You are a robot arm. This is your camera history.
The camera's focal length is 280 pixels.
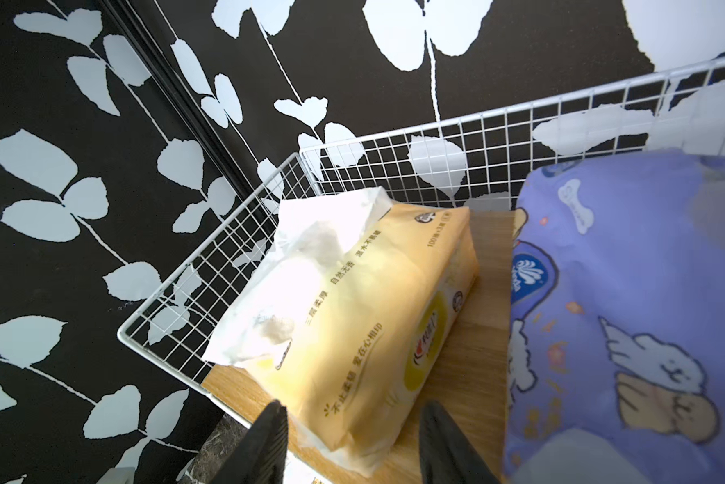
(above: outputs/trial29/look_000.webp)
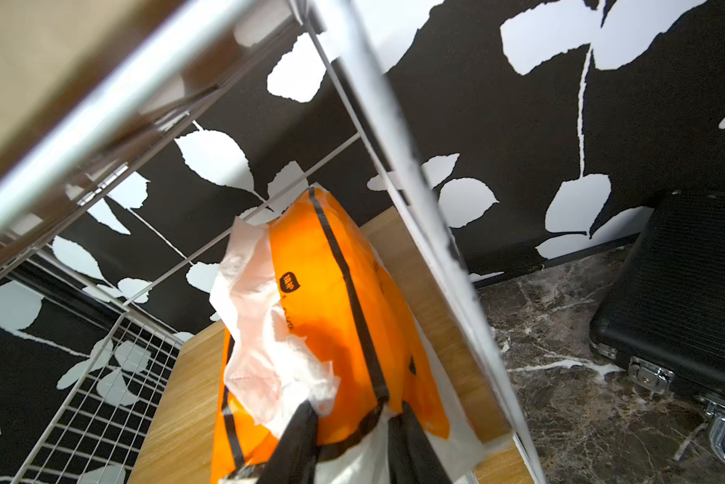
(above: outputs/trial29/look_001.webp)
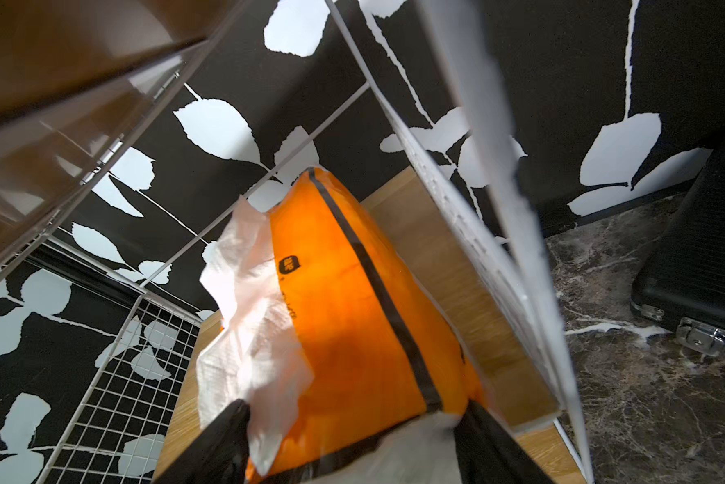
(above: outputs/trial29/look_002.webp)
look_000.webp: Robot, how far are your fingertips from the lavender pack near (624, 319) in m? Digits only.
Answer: 0.093
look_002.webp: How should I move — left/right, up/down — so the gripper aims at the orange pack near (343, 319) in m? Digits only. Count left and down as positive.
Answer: +0.003, -0.020
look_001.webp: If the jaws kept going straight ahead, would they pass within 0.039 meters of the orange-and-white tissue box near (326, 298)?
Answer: Yes
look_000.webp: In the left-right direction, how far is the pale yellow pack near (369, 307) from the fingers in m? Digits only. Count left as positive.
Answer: -0.008
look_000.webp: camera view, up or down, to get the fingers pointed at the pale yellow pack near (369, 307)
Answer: up
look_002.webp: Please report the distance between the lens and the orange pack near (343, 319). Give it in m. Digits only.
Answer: 0.104
